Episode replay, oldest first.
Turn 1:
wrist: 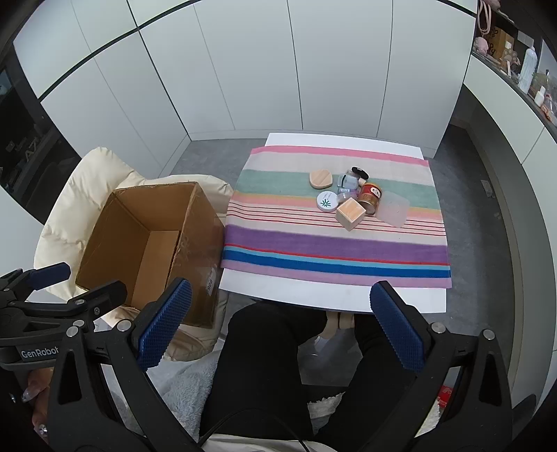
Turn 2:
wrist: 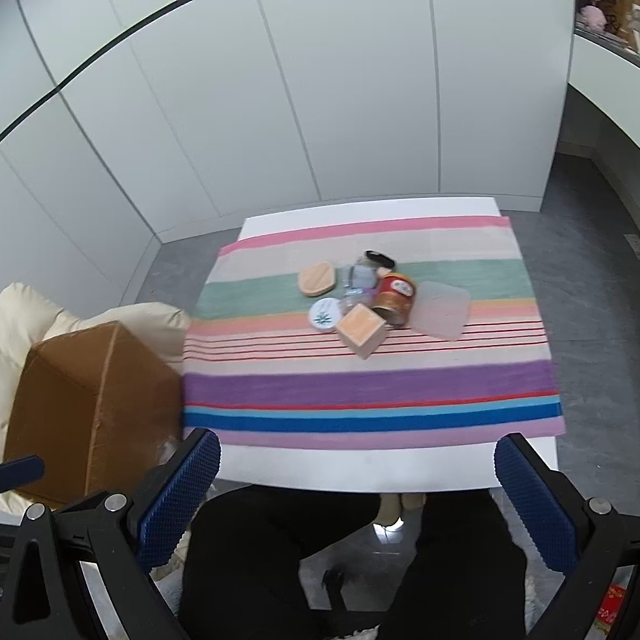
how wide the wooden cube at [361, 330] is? 0.063 m
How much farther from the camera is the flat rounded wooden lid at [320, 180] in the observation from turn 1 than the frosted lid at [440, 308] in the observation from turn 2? 0.080 m
